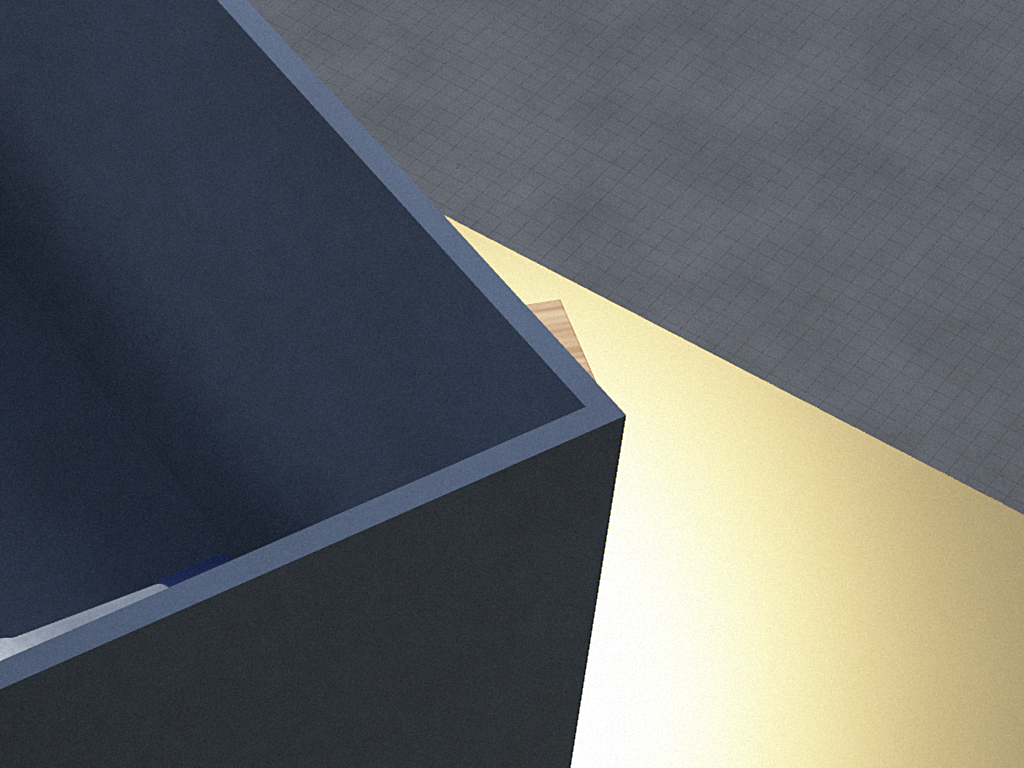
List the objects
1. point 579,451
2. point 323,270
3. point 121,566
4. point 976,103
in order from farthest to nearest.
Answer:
point 976,103 → point 121,566 → point 323,270 → point 579,451

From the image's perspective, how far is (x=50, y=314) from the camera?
92.0 cm

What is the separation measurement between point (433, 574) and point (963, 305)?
148.5 centimetres

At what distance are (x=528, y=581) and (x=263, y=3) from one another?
1611mm

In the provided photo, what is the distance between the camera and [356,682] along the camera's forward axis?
689mm

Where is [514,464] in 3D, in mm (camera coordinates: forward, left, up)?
(671, 0, -16)

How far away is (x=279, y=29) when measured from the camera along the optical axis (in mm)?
2261

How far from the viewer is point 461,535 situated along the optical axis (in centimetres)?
67.7

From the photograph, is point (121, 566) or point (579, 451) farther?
point (121, 566)

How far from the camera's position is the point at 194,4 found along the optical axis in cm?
77.1

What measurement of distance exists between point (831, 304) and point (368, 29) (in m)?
0.37

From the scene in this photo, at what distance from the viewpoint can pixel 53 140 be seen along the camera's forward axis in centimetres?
87.3

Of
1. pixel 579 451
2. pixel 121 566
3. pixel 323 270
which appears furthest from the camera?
pixel 121 566

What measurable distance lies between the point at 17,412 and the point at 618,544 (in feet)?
0.52

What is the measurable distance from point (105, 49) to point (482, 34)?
1461mm

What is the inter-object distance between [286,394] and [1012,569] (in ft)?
0.68

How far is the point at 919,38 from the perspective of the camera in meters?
2.31

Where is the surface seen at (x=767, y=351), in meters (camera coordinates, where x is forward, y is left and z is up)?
(2.091, -0.153, 0.020)

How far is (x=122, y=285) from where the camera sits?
869 millimetres

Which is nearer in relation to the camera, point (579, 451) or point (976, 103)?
point (579, 451)

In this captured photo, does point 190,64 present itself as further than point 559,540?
Yes

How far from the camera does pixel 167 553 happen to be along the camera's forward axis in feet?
2.85

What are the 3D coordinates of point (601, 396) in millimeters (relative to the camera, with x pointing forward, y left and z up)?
(686, -18, -2)
